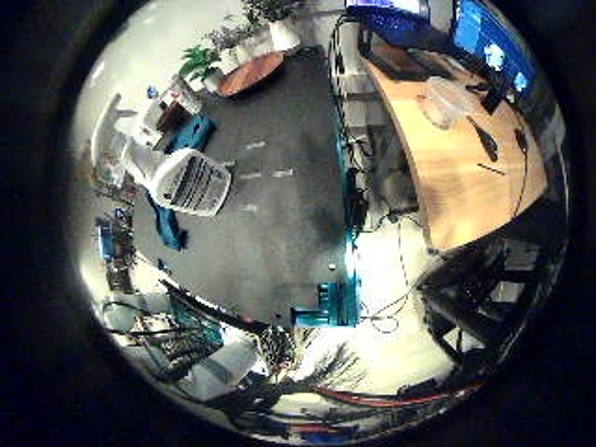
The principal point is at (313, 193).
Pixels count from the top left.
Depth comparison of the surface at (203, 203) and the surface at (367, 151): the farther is the surface at (367, 151).
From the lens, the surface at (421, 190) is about 21.3 centimeters away.
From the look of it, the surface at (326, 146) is 24.9 centimeters from the camera.
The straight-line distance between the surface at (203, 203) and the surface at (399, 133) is 42.0 centimeters.
